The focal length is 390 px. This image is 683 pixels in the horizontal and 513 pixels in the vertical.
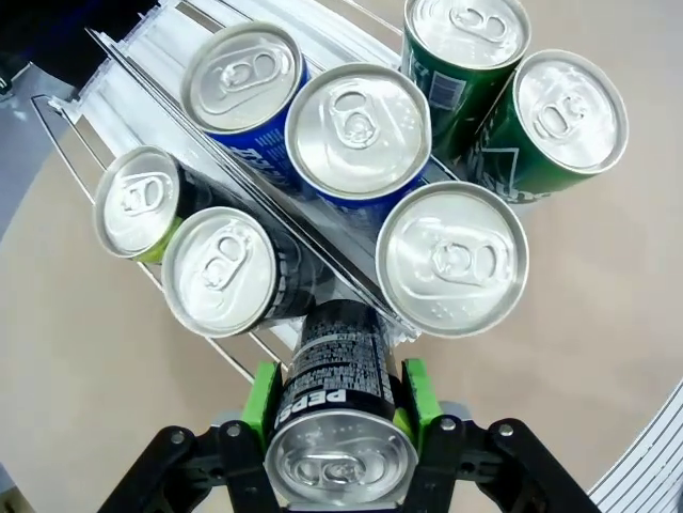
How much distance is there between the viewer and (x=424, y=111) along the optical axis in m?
0.127

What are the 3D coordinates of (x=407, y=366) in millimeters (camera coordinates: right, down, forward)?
(24, 41, 142)

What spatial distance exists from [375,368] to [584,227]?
220 mm

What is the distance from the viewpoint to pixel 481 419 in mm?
258

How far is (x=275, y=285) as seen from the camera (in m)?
0.148

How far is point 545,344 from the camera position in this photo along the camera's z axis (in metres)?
0.254

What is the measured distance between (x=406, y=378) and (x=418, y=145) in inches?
3.32

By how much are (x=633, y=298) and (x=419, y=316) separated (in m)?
0.242

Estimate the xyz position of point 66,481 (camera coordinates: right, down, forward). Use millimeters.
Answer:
(-311, 250, 297)

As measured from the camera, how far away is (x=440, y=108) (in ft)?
0.539

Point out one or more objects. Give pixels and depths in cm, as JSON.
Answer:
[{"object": "Pepsi can", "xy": [339, 418], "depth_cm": 10.1}]

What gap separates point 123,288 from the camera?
29.1cm

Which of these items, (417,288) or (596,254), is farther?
(596,254)

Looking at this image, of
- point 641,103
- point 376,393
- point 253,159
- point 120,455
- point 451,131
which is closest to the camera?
point 376,393

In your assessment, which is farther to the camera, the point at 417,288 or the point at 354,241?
the point at 354,241

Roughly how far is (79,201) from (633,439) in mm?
550

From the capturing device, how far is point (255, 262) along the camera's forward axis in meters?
0.147

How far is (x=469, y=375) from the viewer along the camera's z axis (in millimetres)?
260
